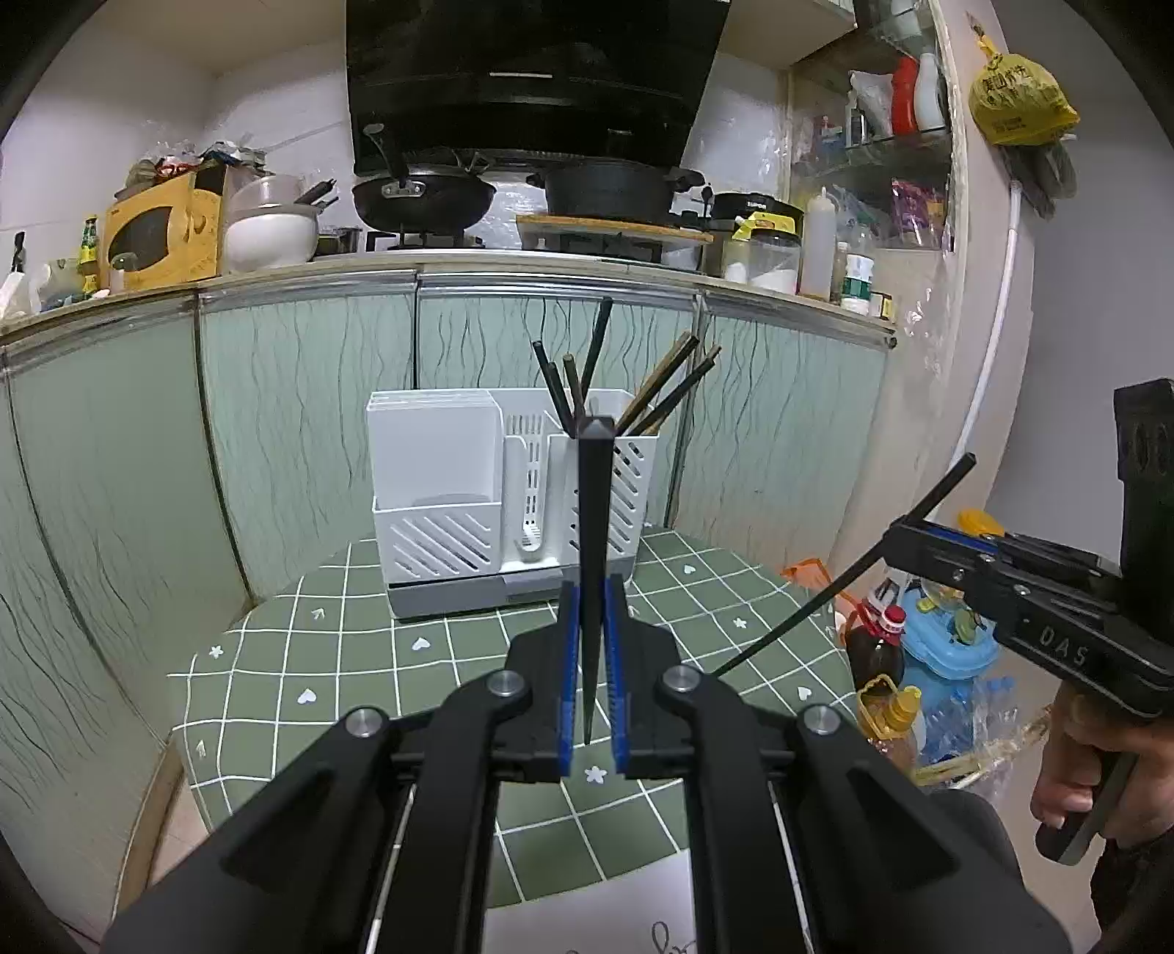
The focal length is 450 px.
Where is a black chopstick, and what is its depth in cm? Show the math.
Location: (703, 369)
Edges: (638, 435), (715, 357)
Size in pixels = √((715 − 638)² + (435 − 357)²) = 110 px
Physical size ≈ 9.4 cm
Depth = focal length × physical size ÷ size in pixels = 450 × 9.4 ÷ 110 = 38.5 cm
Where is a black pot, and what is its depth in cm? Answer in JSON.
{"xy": [617, 190], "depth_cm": 76.7}
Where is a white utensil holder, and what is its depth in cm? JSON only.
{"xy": [527, 528], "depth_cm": 37.9}
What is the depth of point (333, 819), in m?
0.044
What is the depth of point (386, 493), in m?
0.340
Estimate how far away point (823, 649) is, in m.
0.373
